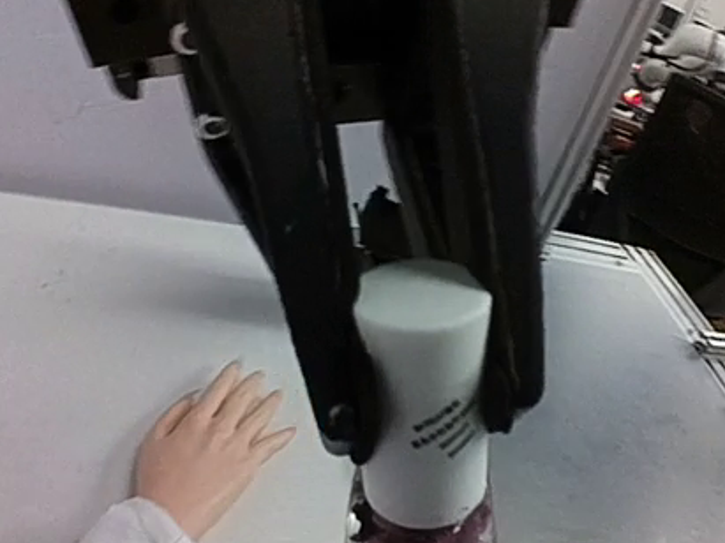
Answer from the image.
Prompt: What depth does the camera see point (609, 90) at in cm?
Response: 69.9 cm.

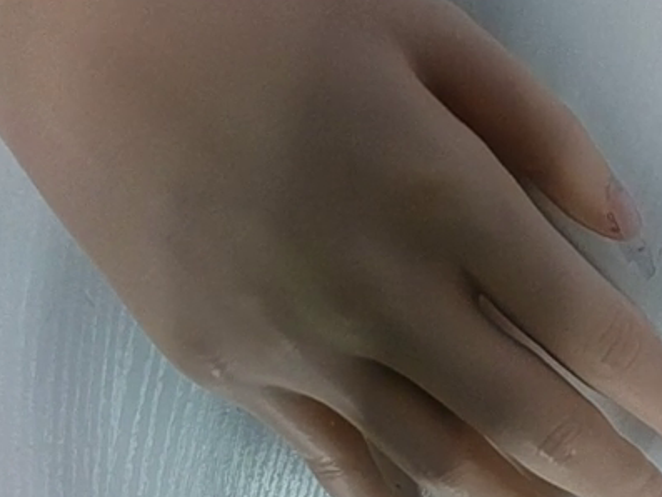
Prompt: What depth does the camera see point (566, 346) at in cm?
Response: 9.6 cm.

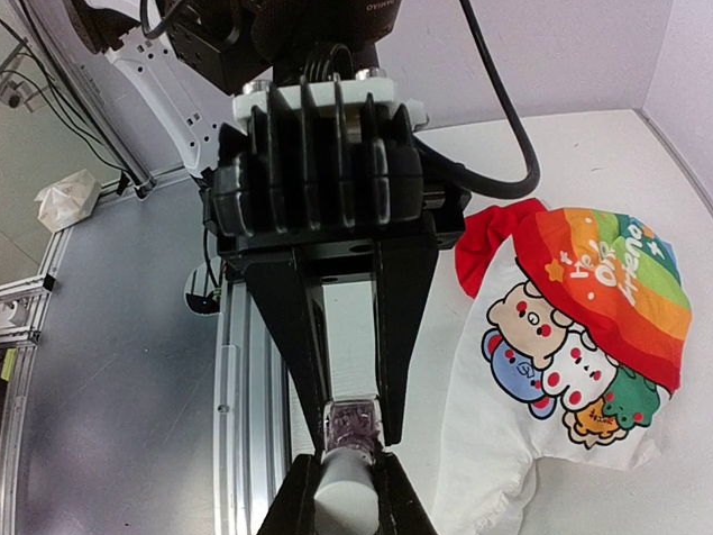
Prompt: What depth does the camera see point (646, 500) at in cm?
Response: 29.1 cm.

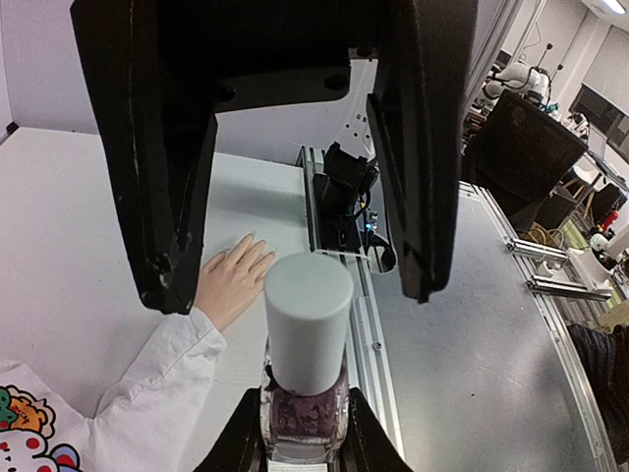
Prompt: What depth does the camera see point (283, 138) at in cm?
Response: 71.9 cm.

